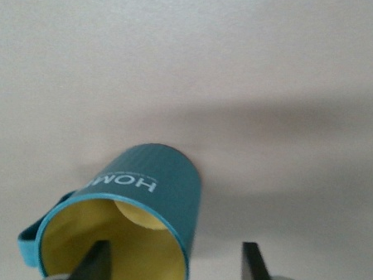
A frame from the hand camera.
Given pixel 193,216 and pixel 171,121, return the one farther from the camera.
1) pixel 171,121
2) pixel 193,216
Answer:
1) pixel 171,121
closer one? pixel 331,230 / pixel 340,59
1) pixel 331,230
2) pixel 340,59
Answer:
2) pixel 340,59
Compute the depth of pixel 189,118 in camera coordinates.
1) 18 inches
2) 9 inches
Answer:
2) 9 inches
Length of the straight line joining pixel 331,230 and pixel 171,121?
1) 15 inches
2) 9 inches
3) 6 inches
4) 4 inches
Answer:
3) 6 inches
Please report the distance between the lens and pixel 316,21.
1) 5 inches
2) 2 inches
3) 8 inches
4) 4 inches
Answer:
3) 8 inches
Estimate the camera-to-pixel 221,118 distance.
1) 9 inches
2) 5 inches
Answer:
1) 9 inches
